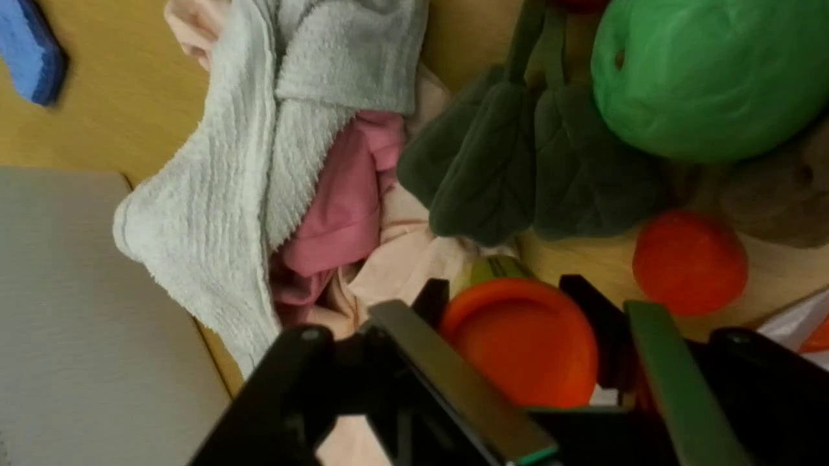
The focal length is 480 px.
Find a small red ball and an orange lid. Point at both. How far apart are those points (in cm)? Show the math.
Small red ball: pixel (691, 263), depth: about 19.8 cm
Orange lid: pixel (521, 343), depth: about 12.8 cm
Offset in the image plane: about 8.8 cm
Depth offset = 19.8 - 12.8 = 7.0 cm
Total distance = sqrt(offset in the image plane^2 + depth offset^2) = sqrt(8.8^2 + 7.0^2) = 11.2 cm
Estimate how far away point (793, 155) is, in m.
0.169
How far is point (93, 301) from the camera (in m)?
0.352
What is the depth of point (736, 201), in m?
0.186
